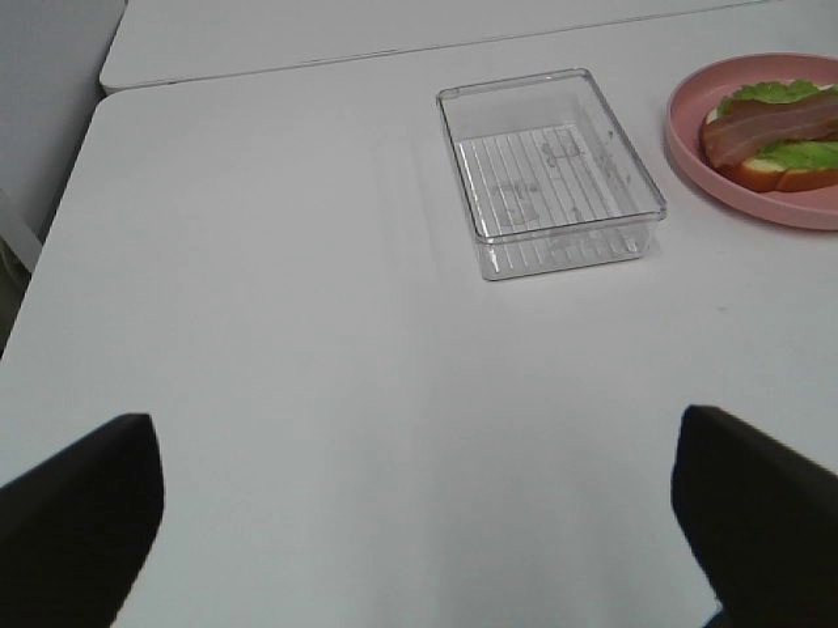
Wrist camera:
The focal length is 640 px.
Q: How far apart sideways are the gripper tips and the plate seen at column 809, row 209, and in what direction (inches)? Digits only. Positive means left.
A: -11.2
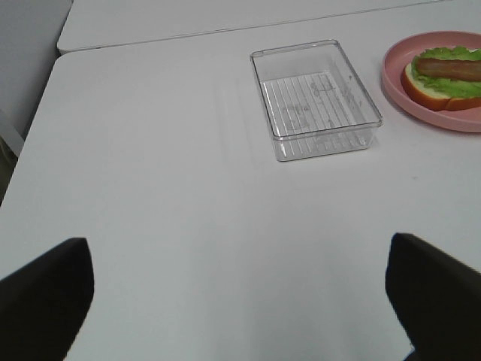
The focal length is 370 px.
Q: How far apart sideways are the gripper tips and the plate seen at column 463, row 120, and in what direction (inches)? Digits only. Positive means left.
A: -11.1
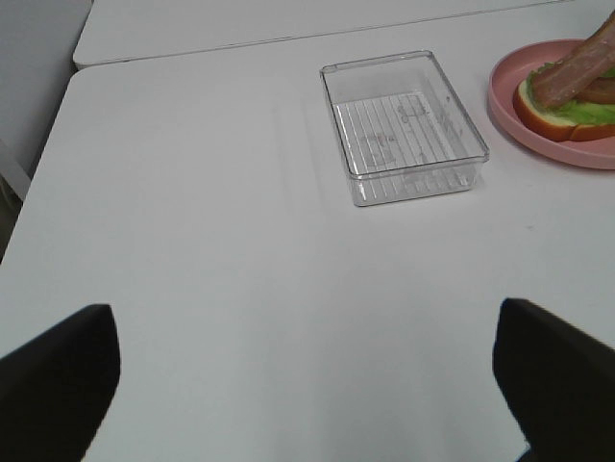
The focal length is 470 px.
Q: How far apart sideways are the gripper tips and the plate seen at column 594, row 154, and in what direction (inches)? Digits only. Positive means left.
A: -11.2
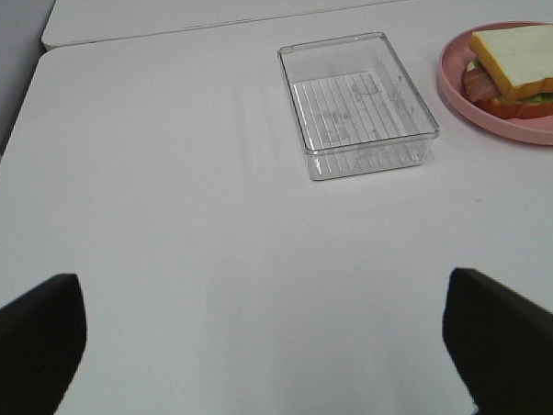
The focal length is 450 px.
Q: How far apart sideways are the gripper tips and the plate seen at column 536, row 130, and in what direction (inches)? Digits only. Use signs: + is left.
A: -11.1
